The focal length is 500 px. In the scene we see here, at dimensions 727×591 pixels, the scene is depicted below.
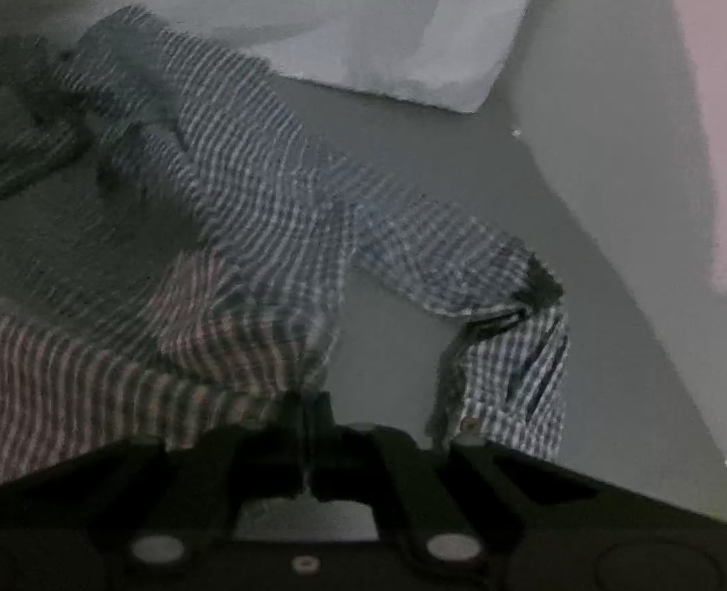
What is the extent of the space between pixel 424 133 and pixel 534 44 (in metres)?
0.239

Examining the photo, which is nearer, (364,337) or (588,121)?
(364,337)

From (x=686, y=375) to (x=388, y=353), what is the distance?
37.5cm

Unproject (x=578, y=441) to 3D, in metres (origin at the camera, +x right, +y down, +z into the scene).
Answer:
(0.180, 0.121, 0.378)

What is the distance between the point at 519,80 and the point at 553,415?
58.5cm

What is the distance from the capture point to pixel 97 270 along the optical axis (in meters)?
0.370

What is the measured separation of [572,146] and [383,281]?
1.333ft

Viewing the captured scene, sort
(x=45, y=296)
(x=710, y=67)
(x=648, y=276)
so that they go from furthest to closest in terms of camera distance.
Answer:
(x=648, y=276) > (x=710, y=67) > (x=45, y=296)

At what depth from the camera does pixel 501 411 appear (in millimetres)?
334

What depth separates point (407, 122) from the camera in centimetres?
72.2

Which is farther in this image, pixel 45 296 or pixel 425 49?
pixel 425 49

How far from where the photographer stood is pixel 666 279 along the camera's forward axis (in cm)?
52.6

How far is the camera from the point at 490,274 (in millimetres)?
452

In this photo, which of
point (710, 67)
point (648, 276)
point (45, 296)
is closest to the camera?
point (45, 296)

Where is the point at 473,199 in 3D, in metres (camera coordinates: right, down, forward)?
(0.141, -0.121, 0.624)

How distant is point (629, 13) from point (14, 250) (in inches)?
29.56

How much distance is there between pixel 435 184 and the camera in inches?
24.50

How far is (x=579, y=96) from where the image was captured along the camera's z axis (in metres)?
0.631

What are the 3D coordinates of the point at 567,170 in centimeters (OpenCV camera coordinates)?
(30.2, -17.9, 67.7)

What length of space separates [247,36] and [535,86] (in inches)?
17.51

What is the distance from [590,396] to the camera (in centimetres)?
42.4

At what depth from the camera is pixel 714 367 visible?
460 mm

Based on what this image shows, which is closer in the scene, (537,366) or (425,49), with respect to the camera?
(537,366)
